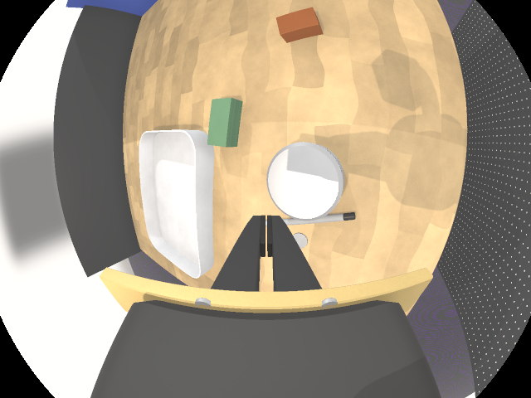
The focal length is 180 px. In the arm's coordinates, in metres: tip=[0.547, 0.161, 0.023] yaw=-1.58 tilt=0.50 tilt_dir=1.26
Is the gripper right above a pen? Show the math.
Pen: at (326, 219)
Going straight down, the gripper lands at: (308, 189)
Gap right in the picture ≈ 0.018 m
Gap up in the picture ≈ -0.040 m
Picture right, in the arm's axes = (cos(yaw), sin(yaw)) = (cos(-1.58), sin(-1.58)) = (-0.009, -1.000)
Picture up, in the arm's axes = (-sin(yaw), cos(yaw)) = (1.000, -0.009)
Move = gap right · picture right + gap up · picture up = 0.018 · (-0.009, -1.000) + (-0.040) · (1.000, -0.009) = (-0.040, -0.018) m
Goal = tip + move = (0.547, 0.161) + (-0.040, -0.018) = (0.507, 0.143) m
Length of the move = √((-0.040)² + (-0.018)²) = 0.044 m
Lined up (within 0.02 m)? 0.044 ≥ 0.02, so no
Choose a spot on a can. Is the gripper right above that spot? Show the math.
Can: at (305, 181)
Going straight down, the gripper lands at: (308, 189)
Gap right in the picture ≈ -0.003 m
Gap up in the picture ≈ 0.008 m
Picture right, in the arm's axes = (cos(yaw), sin(yaw)) = (cos(-1.58), sin(-1.58)) = (-0.009, -1.000)
Picture up, in the arm's axes = (-sin(yaw), cos(yaw)) = (1.000, -0.009)
Move = gap right · picture right + gap up · picture up = -0.003 · (-0.009, -1.000) + 0.008 · (1.000, -0.009) = (0.008, 0.003) m
Goal = tip + move = (0.547, 0.161) + (0.008, 0.003) = (0.555, 0.164) m
Length of the move = √(0.008² + 0.003²) = 0.009 m
Lined up (within 0.02 m)? 0.009 < 0.02, so yes
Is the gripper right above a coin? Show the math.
Coin: at (300, 240)
Going straight down, the gripper lands at: (308, 189)
Gap right in the picture ≈ -0.013 m
Gap up in the picture ≈ -0.078 m
Picture right, in the arm's axes = (cos(yaw), sin(yaw)) = (cos(-1.58), sin(-1.58)) = (-0.009, -1.000)
Picture up, in the arm's axes = (-sin(yaw), cos(yaw)) = (1.000, -0.009)
Move = gap right · picture right + gap up · picture up = -0.013 · (-0.009, -1.000) + (-0.078) · (1.000, -0.009) = (-0.078, 0.014) m
Goal = tip + move = (0.547, 0.161) + (-0.078, 0.014) = (0.469, 0.175) m
Length of the move = √((-0.078)² + 0.014²) = 0.079 m
Lined up (within 0.02 m)? 0.079 ≥ 0.02, so no
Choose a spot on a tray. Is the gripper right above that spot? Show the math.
Tray: at (177, 196)
Going straight down, the gripper lands at: (308, 189)
Gap right in the picture ≈ -0.274 m
Gap up in the picture ≈ -0.052 m
Picture right, in the arm's axes = (cos(yaw), sin(yaw)) = (cos(-1.58), sin(-1.58)) = (-0.009, -1.000)
Picture up, in the arm's axes = (-sin(yaw), cos(yaw)) = (1.000, -0.009)
Move = gap right · picture right + gap up · picture up = -0.274 · (-0.009, -1.000) + (-0.052) · (1.000, -0.009) = (-0.050, 0.274) m
Goal = tip + move = (0.547, 0.161) + (-0.050, 0.274) = (0.497, 0.435) m
Length of the move = √((-0.050)² + 0.274²) = 0.279 m
Lined up (within 0.02 m)? 0.279 ≥ 0.02, so no
